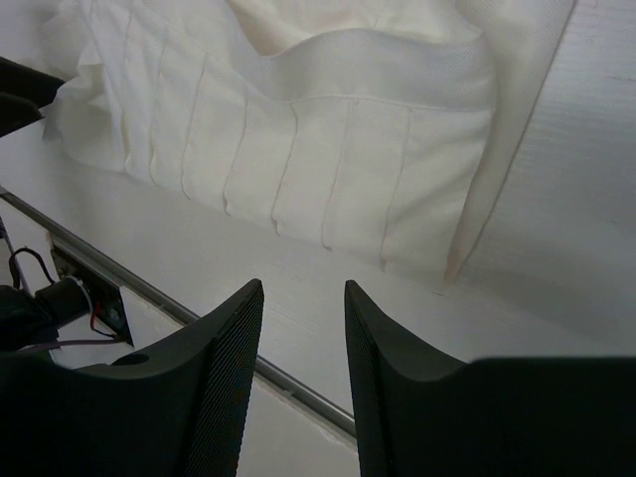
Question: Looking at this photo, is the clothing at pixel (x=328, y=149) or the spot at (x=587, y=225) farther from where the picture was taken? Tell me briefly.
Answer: The clothing at pixel (x=328, y=149) sits farther back.

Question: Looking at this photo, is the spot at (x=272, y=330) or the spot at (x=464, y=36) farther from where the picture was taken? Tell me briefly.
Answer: The spot at (x=272, y=330) sits farther back.

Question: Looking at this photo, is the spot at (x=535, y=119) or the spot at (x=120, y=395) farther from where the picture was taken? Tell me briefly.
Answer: The spot at (x=535, y=119) sits farther back.

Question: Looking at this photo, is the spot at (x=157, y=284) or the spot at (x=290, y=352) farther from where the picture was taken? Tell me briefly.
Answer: The spot at (x=157, y=284) sits farther back.

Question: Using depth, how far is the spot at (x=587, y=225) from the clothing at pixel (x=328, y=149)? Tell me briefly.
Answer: Around 0.139 m.

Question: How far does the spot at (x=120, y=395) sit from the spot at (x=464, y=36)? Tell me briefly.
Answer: The distance is about 0.195 m.

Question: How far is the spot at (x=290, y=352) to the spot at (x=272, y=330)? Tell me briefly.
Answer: Approximately 0.026 m.

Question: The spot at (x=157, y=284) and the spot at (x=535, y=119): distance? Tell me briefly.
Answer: About 0.420 m, straight-line.

